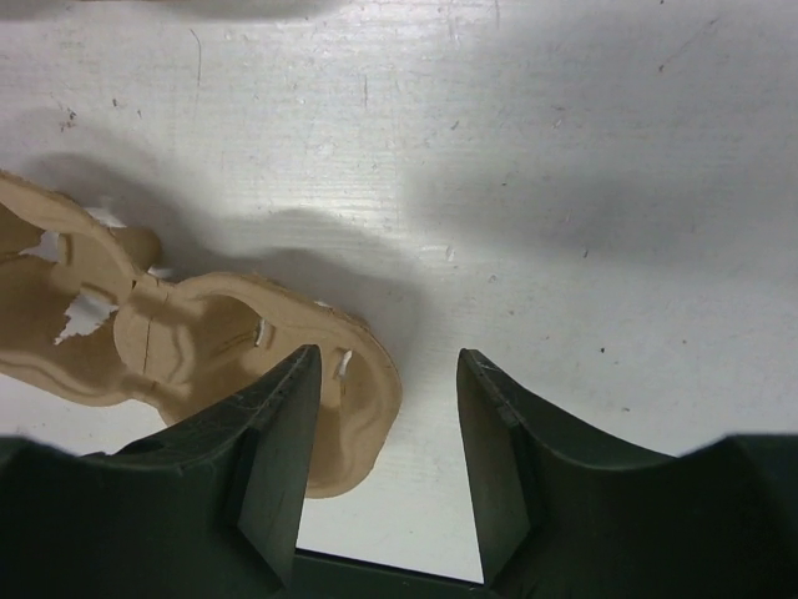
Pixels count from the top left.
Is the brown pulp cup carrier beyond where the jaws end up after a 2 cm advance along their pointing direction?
yes
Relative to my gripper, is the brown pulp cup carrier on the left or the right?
left
